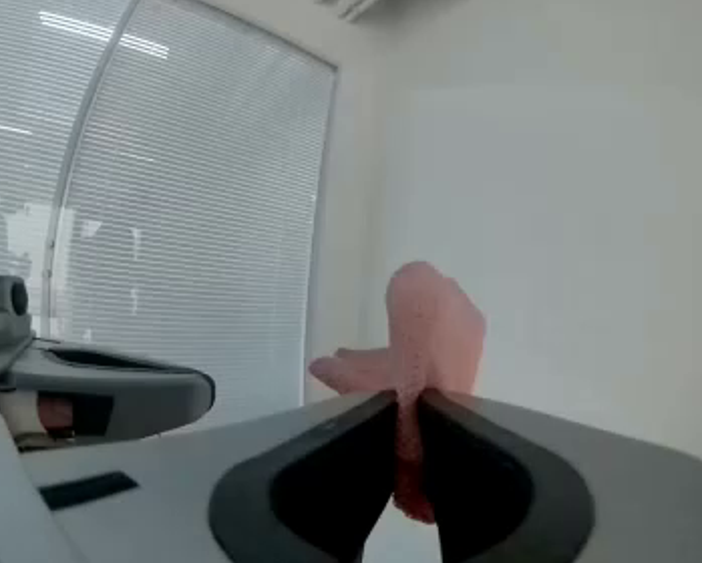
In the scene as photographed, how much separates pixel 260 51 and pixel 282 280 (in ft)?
3.855

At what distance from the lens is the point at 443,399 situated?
0.330 feet

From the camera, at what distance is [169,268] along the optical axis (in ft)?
3.969

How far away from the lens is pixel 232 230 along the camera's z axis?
1.343m

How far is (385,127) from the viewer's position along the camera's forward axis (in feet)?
5.214

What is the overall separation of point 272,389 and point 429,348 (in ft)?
4.860

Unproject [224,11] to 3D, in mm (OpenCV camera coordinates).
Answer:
(-710, -1308, 1168)

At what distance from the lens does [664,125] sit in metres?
0.507

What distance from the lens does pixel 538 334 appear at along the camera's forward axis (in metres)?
0.868

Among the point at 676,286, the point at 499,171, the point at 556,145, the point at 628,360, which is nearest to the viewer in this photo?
the point at 676,286

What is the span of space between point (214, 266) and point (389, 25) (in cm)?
189.6

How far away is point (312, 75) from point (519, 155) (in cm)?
121.9

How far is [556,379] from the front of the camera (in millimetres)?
806

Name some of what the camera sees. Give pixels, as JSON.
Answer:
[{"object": "cloth", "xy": [429, 336]}]

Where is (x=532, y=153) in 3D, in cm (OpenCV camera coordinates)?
(63.0, -44.8, 88.5)

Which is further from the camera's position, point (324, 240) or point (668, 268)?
point (324, 240)

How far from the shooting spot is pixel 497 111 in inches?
39.22

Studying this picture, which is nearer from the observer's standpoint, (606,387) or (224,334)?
(606,387)
